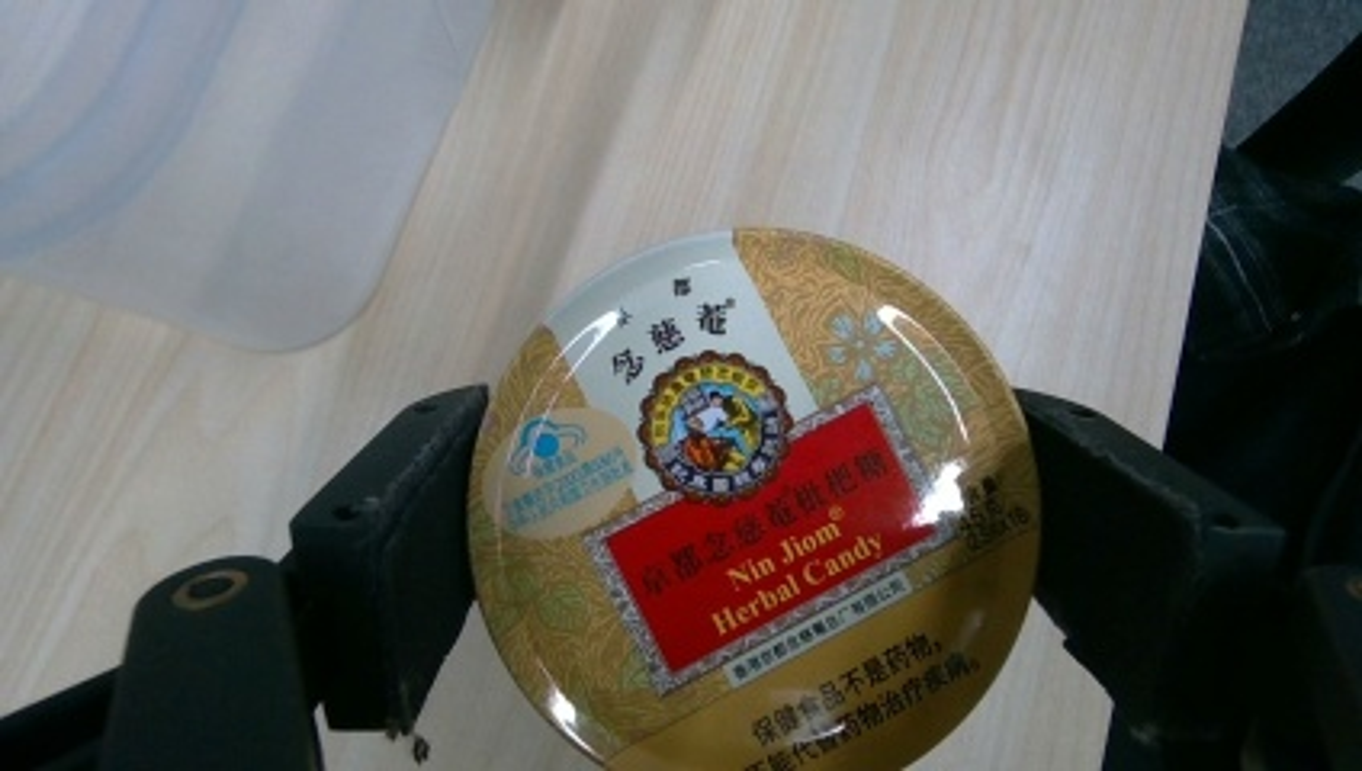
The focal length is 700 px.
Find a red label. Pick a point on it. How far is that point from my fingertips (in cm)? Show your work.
Where the fingertips would meet: at (740, 432), depth: about 11.4 cm
Red label: at (724, 567), depth: about 8.0 cm
Forward = object depth - fingertip depth = 8.0 - 11.4 = -3.4 cm
Right of the fingertips: about -0.5 cm
Down from the fingertips: about 1.3 cm
Total distance = sqrt(forward^2 + right^2 + down^2) = sqrt((-3.4)^2 + (-0.5)^2 + 1.3^2) = 3.7 cm
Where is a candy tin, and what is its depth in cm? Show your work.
Position in the image: (753, 515)
Edges: (470, 501), (1035, 501)
Size in the image = 1035 - 470 = 565 px
Physical size: about 6.7 cm
Distance from the camera = focal length * physical size / size in the image = 700 * 6.7 / 565 = 8.3 cm
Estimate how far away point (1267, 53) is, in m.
0.79
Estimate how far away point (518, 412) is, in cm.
8.2
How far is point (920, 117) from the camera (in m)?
0.21
